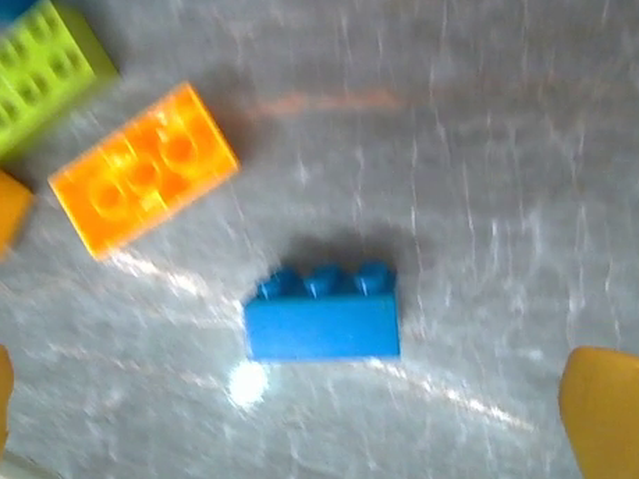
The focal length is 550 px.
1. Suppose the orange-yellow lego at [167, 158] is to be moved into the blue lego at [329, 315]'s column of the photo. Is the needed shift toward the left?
no
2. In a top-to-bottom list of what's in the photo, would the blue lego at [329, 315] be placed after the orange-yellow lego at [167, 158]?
yes
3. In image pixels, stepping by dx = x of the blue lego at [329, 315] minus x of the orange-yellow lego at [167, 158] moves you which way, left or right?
right
